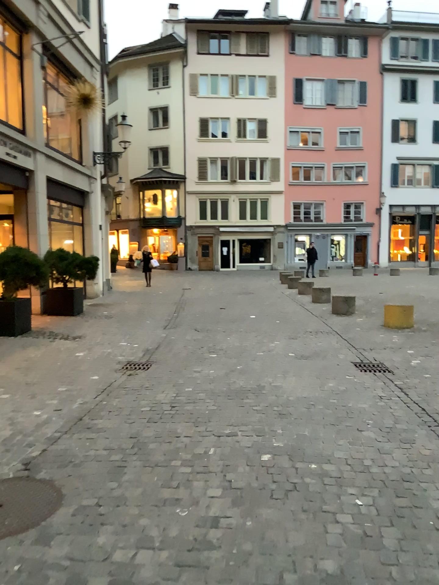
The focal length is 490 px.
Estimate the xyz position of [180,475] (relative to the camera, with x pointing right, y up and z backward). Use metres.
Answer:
(-0.24, -1.20, -3.09)

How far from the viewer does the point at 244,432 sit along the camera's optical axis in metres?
3.83

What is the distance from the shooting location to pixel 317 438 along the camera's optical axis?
3670 mm

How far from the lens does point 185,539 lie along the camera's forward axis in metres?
2.37

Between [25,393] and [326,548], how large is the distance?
366 cm

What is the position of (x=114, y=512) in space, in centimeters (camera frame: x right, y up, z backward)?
(-57, -123, -266)

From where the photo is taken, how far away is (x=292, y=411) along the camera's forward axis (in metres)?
4.32

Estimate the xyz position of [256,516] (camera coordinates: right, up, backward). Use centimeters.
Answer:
(20, -121, -256)

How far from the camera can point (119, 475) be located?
10.2 feet

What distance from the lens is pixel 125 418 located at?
13.9ft

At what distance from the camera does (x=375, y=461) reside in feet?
10.7

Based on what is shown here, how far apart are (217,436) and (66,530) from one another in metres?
1.46

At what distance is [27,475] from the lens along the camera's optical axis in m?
3.19

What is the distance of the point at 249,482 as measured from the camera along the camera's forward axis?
296 cm
